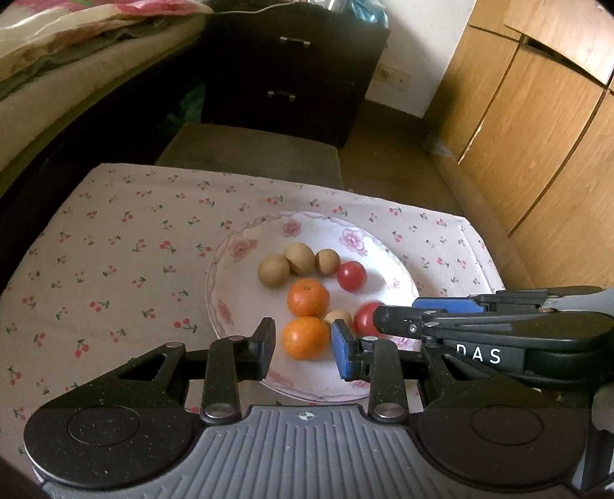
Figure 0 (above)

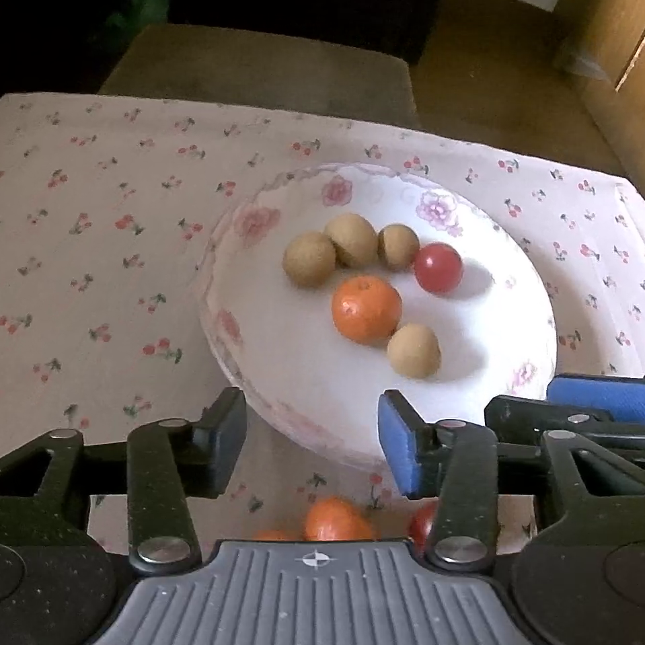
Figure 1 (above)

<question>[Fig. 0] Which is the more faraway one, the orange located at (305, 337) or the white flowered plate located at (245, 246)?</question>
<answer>It's the white flowered plate.</answer>
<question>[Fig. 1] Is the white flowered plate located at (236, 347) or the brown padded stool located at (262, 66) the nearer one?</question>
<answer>Closer: the white flowered plate</answer>
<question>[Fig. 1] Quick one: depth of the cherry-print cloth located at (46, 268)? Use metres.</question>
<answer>The depth is 0.247 metres.</answer>
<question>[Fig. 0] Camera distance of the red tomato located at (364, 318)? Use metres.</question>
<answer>Roughly 0.221 metres from the viewpoint.</answer>
